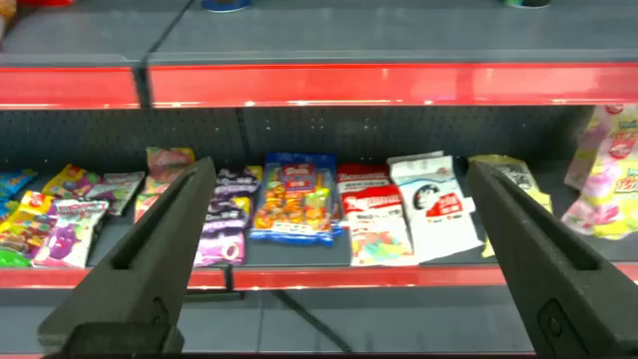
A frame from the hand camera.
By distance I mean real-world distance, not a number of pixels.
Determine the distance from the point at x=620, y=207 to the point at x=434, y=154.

around 13.8 in

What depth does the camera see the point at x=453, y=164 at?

around 31.2 in

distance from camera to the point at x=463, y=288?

around 38.7 in

